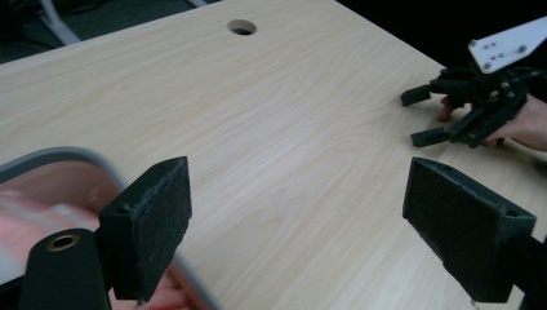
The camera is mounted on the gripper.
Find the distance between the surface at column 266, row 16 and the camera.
50.5 centimeters

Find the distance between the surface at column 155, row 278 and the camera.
7.1 centimeters

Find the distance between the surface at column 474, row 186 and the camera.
7.4 centimeters

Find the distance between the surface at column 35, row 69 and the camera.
33.8 centimeters

